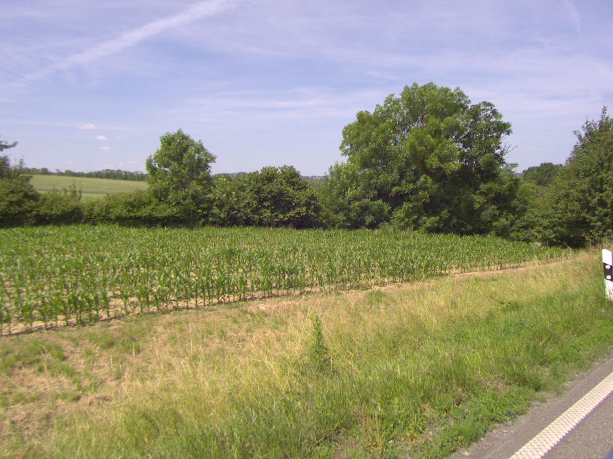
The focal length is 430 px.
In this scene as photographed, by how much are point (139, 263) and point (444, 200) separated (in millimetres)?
26167

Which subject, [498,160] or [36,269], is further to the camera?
[498,160]

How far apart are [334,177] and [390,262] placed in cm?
1789

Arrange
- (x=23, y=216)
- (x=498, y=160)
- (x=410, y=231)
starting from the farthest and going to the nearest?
(x=498, y=160), (x=410, y=231), (x=23, y=216)

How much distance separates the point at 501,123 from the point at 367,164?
11.4 m

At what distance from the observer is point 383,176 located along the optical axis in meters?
31.8

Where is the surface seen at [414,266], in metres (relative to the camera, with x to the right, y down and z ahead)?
(3.54, 1.17, 14.24)

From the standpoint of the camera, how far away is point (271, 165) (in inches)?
1263

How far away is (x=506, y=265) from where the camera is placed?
18444 mm

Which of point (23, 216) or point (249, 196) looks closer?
point (23, 216)

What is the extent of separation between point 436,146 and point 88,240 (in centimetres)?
2317

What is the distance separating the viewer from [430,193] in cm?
3094

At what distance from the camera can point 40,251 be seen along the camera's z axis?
44.6 feet

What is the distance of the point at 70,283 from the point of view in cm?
978

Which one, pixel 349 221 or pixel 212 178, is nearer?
pixel 212 178

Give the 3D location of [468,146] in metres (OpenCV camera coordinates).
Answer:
(12.64, -6.24, 33.78)

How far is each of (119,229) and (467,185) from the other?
25.4m

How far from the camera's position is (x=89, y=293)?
9598 mm

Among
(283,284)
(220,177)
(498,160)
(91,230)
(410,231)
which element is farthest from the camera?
(498,160)

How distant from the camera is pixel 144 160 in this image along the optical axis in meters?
27.2

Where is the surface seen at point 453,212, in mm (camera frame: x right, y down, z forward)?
(11349, -1269, 33650)

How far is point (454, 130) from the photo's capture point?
104ft

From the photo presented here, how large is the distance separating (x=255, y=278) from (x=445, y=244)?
12.5 m
